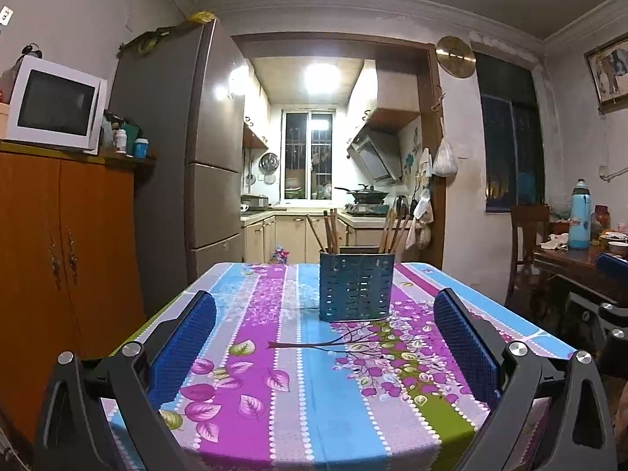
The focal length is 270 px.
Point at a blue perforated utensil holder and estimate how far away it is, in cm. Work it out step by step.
Location: (357, 276)
Edges: (319, 284), (392, 284)
Apparent span = 392 - 319 = 73 px
True span ≈ 14.1 cm
Depth = focal length × true span / apparent span = 270 × 14.1 / 73 = 52.2 cm
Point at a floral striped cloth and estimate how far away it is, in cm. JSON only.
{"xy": [283, 397], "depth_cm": 28.1}
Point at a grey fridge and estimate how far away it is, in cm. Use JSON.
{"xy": [173, 90], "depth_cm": 98.7}
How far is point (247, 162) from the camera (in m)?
3.712
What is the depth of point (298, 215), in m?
3.434
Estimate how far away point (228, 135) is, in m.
1.298
